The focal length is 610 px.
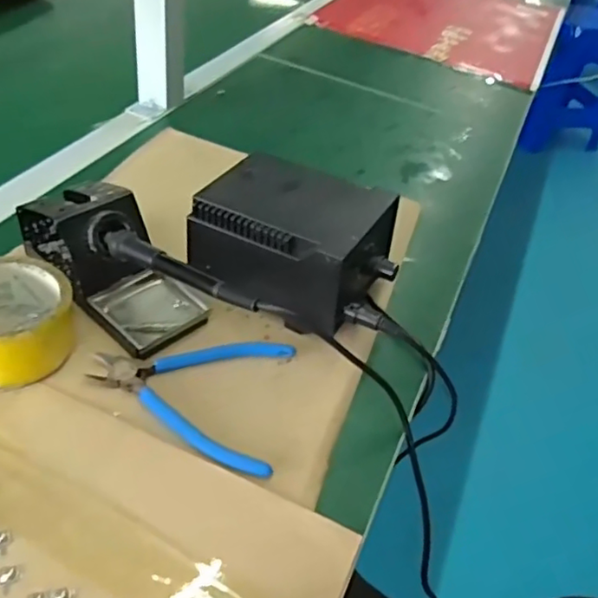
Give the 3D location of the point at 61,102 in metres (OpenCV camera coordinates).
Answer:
(-0.450, -0.372, 1.161)

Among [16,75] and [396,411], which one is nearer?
[396,411]

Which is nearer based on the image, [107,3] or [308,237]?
[308,237]

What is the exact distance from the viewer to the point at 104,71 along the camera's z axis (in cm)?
118.6

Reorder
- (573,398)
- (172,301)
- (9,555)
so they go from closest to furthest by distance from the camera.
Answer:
(9,555) < (172,301) < (573,398)

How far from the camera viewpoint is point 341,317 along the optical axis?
48.0 centimetres

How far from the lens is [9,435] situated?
396 millimetres

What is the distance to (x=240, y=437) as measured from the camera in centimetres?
43.1

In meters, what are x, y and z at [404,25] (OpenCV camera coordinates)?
(0.193, -0.500, 1.122)

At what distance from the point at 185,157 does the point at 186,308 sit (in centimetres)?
21.9

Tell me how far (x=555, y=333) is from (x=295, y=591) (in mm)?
1550

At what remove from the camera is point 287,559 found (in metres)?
0.360

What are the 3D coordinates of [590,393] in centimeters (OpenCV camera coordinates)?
(75.5, 24.4, 158.8)

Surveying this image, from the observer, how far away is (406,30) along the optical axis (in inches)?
43.33

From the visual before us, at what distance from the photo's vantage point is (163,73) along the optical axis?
721 mm

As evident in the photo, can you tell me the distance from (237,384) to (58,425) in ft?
0.426

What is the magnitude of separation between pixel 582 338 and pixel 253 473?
161.8 centimetres

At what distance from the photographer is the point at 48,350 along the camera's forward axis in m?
0.415

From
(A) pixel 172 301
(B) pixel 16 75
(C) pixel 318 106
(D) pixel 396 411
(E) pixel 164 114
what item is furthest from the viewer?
(B) pixel 16 75

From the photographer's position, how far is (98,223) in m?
0.461

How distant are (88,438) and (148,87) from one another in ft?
1.620

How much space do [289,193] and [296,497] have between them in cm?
24.0

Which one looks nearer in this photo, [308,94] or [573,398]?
[308,94]
